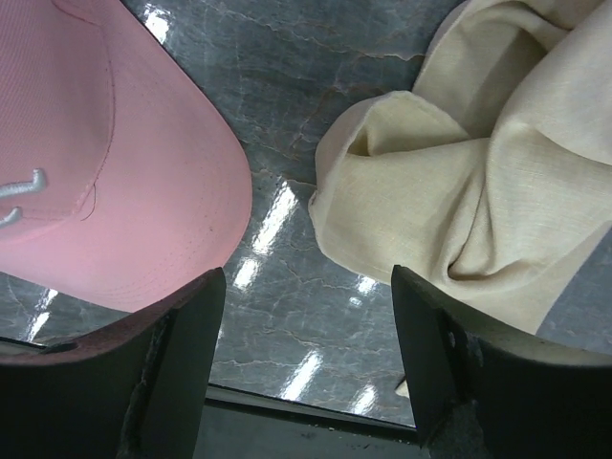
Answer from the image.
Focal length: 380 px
Which sits closer to the camera, point 369,360 or point 206,197, in this frame?
=> point 206,197
Which sits closer to the camera, point 191,111 or point 67,19, in this frame?
=> point 67,19
Which sits closer to the camera, point 410,259 or point 506,131, in this frame?
=> point 506,131
